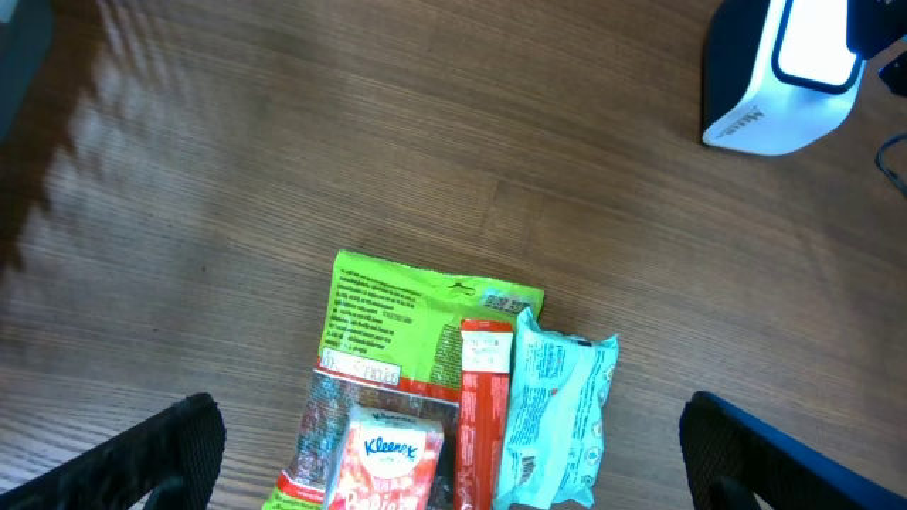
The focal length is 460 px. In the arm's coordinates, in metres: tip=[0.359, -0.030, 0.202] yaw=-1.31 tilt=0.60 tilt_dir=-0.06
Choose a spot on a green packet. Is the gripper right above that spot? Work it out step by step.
Green packet: at (398, 305)
Where the gripper would land: (385, 344)
Gap right in the image ≈ 0.007 m
Gap up in the image ≈ 0.024 m
Image right, in the arm's axes = (cos(yaw), sin(yaw)) = (cos(-1.31), sin(-1.31)) = (0.258, -0.966)
Image up, in the arm's axes = (-sin(yaw), cos(yaw)) = (0.966, 0.258)
Move = gap right × image right + gap up × image up = 0.007 × (0.258, -0.966) + 0.024 × (0.966, 0.258) = (0.025, -0.001) m
Target = tip + move = (0.359, -0.030) + (0.025, -0.001) = (0.384, -0.031) m
Distance to move = √(0.025² + (-0.001)²) = 0.025 m
Lined up (within 0.02 m)? 0.025 ≥ 0.02, so no
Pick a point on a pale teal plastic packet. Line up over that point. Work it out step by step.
Pale teal plastic packet: at (553, 452)
Where the gripper would land: (385, 344)
Gap right in the image ≈ 0.107 m
Gap up in the image ≈ -0.068 m
Image right, in the arm's axes = (cos(yaw), sin(yaw)) = (cos(-1.31), sin(-1.31)) = (0.258, -0.966)
Image up, in the arm's axes = (-sin(yaw), cos(yaw)) = (0.966, 0.258)
Move = gap right × image right + gap up × image up = 0.107 × (0.258, -0.966) + (-0.068) × (0.966, 0.258) = (-0.038, -0.121) m
Target = tip + move = (0.359, -0.030) + (-0.038, -0.121) = (0.321, -0.151) m
Distance to move = √((-0.038)² + (-0.121)²) = 0.127 m
Lined up already (within 0.02 m)? 0.127 ≥ 0.02, so no
